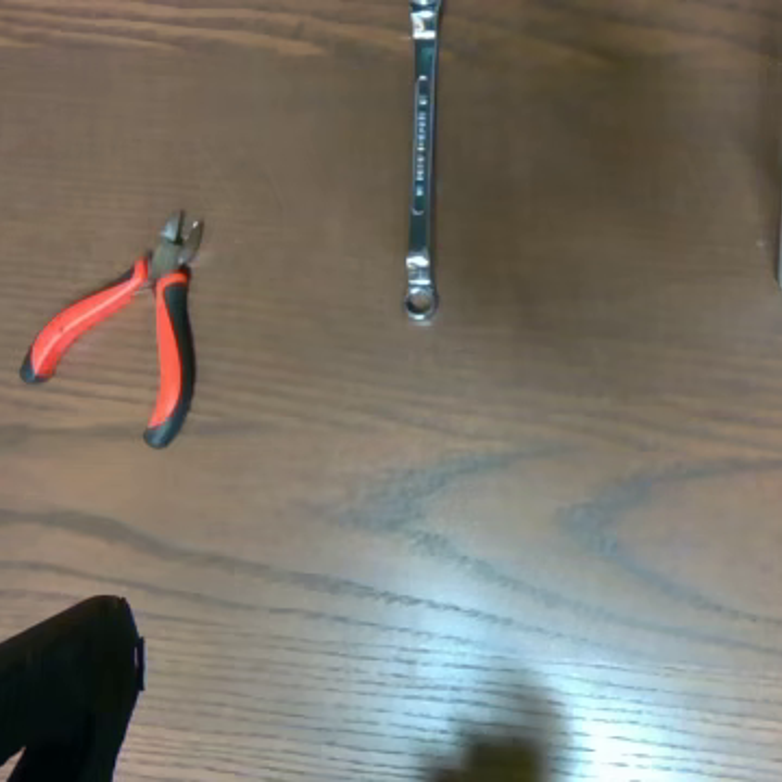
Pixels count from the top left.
sideways move needed to align with the silver wrench? Answer in mm. Format: JSON Positive means right.
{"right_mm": -28}
Can you tell me the distance from the gripper's fingers to the pliers? Answer in mm. Format: JSON
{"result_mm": 300}
Looking at this photo, what's the depth of the silver wrench? Answer in mm. Format: JSON
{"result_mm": 330}
